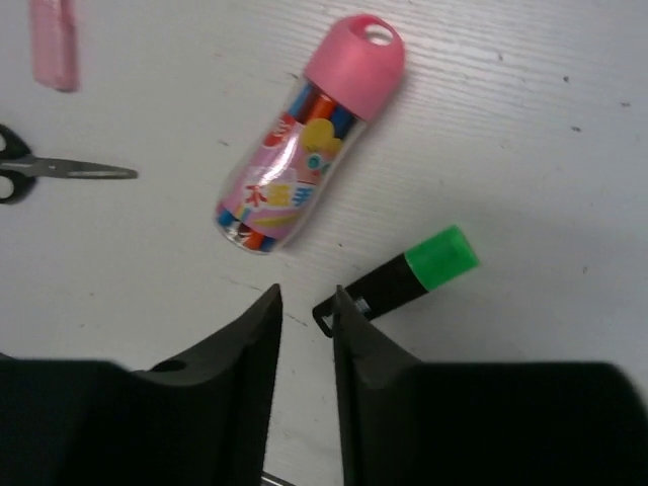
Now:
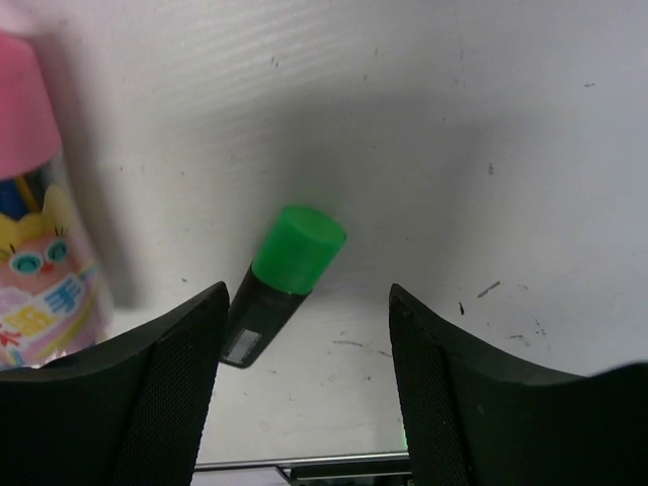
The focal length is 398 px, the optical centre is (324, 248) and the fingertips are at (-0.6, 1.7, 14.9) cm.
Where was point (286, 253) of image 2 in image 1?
[441, 247]
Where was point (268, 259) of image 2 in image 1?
[422, 247]
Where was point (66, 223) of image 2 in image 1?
[337, 158]
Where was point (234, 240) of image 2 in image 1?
[398, 231]
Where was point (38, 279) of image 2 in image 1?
[308, 175]
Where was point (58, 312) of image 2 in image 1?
[292, 201]
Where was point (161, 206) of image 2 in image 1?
[373, 187]
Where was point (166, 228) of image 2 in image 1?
[362, 203]
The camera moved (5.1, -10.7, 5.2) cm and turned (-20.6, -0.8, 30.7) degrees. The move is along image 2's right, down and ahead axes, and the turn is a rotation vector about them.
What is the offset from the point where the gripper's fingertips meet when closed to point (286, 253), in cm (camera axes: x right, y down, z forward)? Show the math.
Match in image 1: (441, 247)
Lens distortion: small
Without the rotation = (441, 247) rotated by (20.6, 0.8, -30.7) degrees = (400, 34)
Parallax in y = 34 - 253 = -219 px
Pixels from centre = 34 - 248 = -214 px
Depth = (focal length * move down - pixels from centre * move ahead) / parallax = (398 * (-10.7) - (-214) * 5.2) / (-219) = (-4258.6 - (-1112.8)) / (-219) = -3145.8 / (-219) = 14.4 cm
Right of the camera = (x - centre x) * depth / focal length = (286 - 324) * 14.4 / 398 = -1.4 cm
Down from the camera = (y - centre y) * depth / focal length = (253 - 248) * 14.4 / 398 = 0.2 cm
Offset = (right, down, depth) - fingertips = (-1.4, 0.2, 14.4) - (-0.6, 1.7, 14.9) = (-0.8, -1.5, -0.5) cm
Would the fingertips close on that exact spot? maybe
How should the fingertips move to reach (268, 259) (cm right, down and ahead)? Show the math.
Match in image 1: (422, 247)
Lens distortion: small
Without the rotation = (422, 247) rotated by (20.6, 0.8, -30.7) degrees = (381, 46)
Parallax in y = 46 - 259 = -213 px
Pixels from centre = 46 - 248 = -202 px
Depth = (focal length * move down - pixels from centre * move ahead) / parallax = (398 * (-10.7) - (-202) * 5.2) / (-213) = (-4258.6 - (-1050.4)) / (-213) = -3208.2 / (-213) = 15.1 cm
Right of the camera = (x - centre x) * depth / focal length = (268 - 324) * 15.1 / 398 = -2.1 cm
Down from the camera = (y - centre y) * depth / focal length = (259 - 248) * 15.1 / 398 = 0.4 cm
Offset = (right, down, depth) - fingertips = (-2.1, 0.4, 15.1) - (-0.6, 1.7, 14.9) = (-1.5, -1.3, 0.2) cm
Would the fingertips close on that exact spot? maybe
